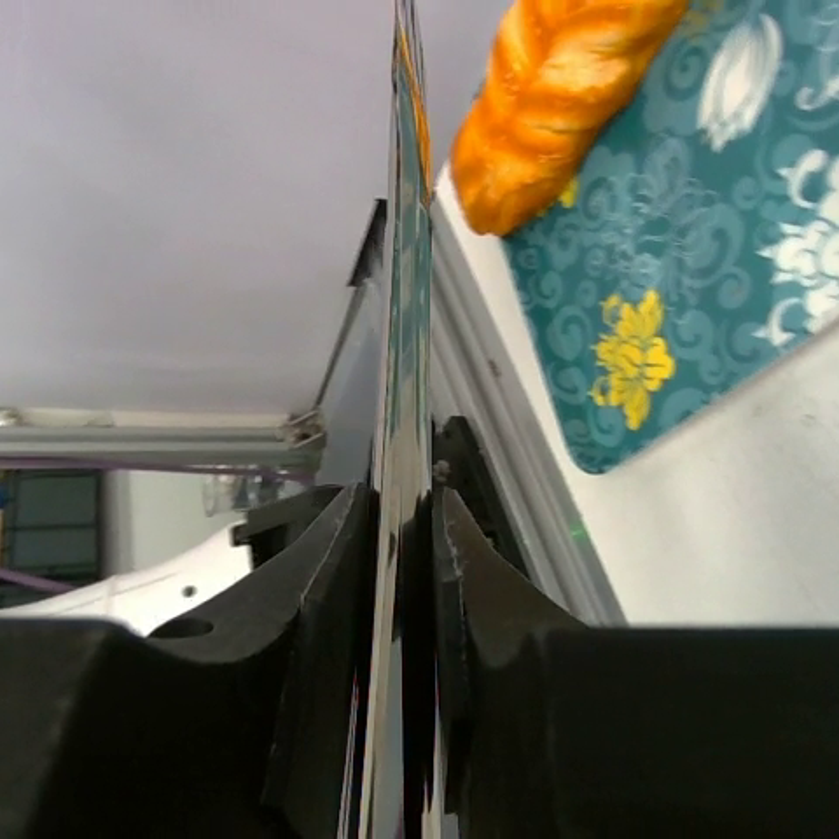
Prompt: Cutting the print down the middle and keeping only the left piece, would you still have most of the teal floral tray at pixel (797, 152)?
Response: no

Prompt: If I flick the loaf at pixel (567, 62) sideways toward whichever left-or-right border of the image is farthest, does it go left or right?
Response: left

